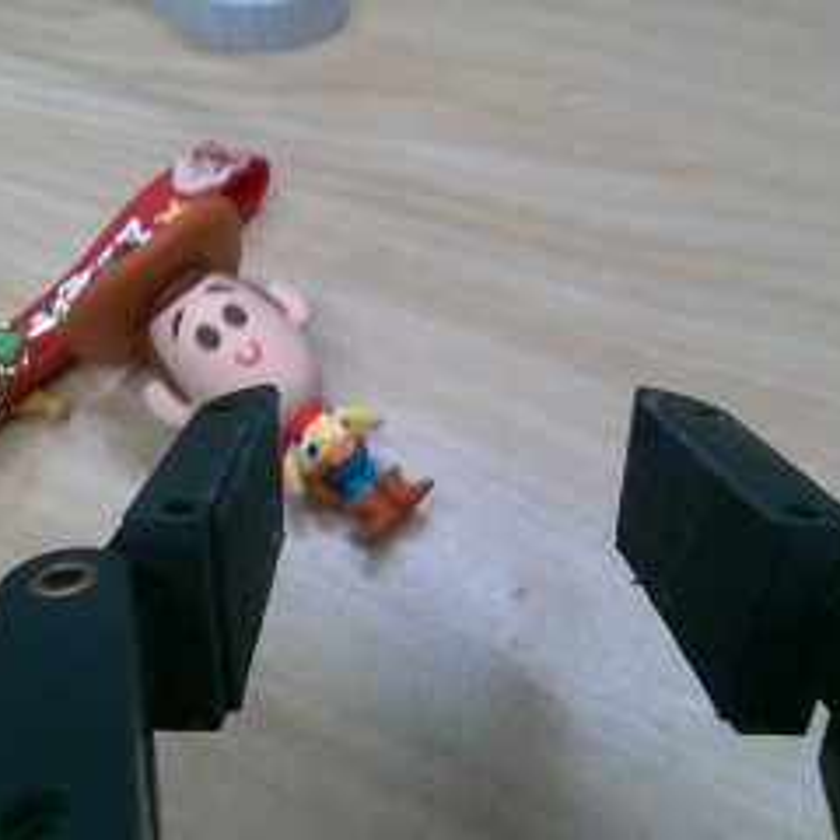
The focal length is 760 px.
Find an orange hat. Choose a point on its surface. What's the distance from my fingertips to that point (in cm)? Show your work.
Where the fingertips would meet: at (450, 464), depth ≈ 11.2 cm
Orange hat: at (194, 250), depth ≈ 13.8 cm
Forward = object depth - fingertip depth = 13.8 - 11.2 = 2.6 cm
Right of the fingertips ≈ -4.4 cm
Down from the fingertips ≈ -3.7 cm
Distance = √(forward² + right² + down²) = √(2.6² + (-4.4)² + (-3.7)²) = 6.3 cm
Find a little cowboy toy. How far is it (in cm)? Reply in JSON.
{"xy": [166, 316], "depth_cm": 13.6}
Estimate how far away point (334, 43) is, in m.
0.237
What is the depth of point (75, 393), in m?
0.154
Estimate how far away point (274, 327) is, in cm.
13.8
